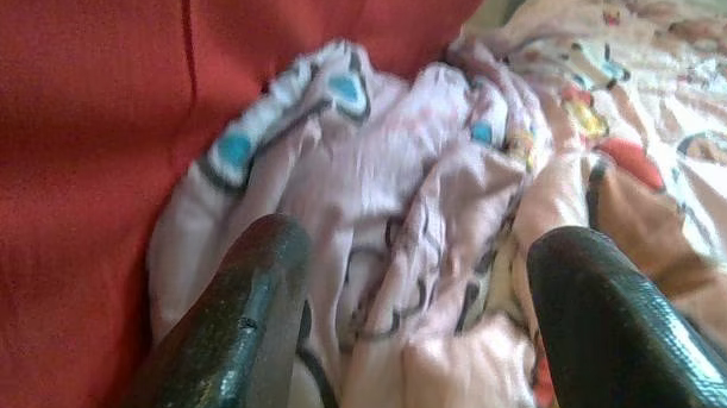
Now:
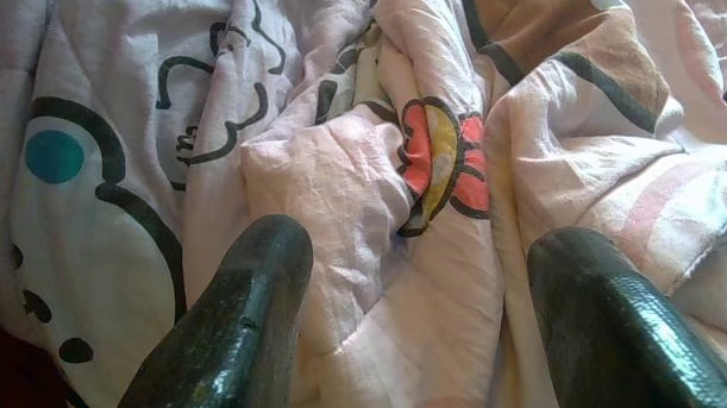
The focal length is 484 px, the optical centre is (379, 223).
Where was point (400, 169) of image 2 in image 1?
[531, 385]
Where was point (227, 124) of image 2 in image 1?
[394, 311]
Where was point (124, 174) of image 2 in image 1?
[308, 336]
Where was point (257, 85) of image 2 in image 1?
[419, 281]
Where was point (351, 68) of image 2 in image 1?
[489, 270]
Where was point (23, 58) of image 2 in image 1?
hidden
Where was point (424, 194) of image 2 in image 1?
out of view
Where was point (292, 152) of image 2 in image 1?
[450, 358]
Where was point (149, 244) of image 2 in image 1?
[313, 396]
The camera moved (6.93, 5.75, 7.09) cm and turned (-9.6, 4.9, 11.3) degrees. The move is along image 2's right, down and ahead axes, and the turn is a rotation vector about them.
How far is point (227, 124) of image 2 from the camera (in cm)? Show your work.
Same point in image 1: (394, 311)
Lens distortion: small
With the camera's turn undone = (394, 311) rotated by (9.6, -4.9, -11.3) degrees = (362, 229)
Shift in x = 362 - 227 = 135 px
Pixels from centre = 362 - 379 = -17 px
Depth = (focal length * move right - pixels from centre * move ahead) / shift = (484 * 6.93 - (-17) * 7.09) / 135 = (3354.12 - (-120.53)) / 135 = 3474.65 / 135 = 25.7 cm
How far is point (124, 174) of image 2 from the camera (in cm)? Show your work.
Same point in image 1: (308, 336)
Lens distortion: small
With the camera's turn undone = (308, 336) rotated by (9.6, -4.9, -11.3) degrees = (283, 270)
Shift in x = 283 - 124 = 159 px
Pixels from centre = 283 - 379 = -96 px
Depth = (focal length * move right - pixels from centre * move ahead) / shift = (484 * 6.93 - (-96) * 7.09) / 159 = (3354.12 - (-680.64)) / 159 = 4034.76 / 159 = 25.4 cm
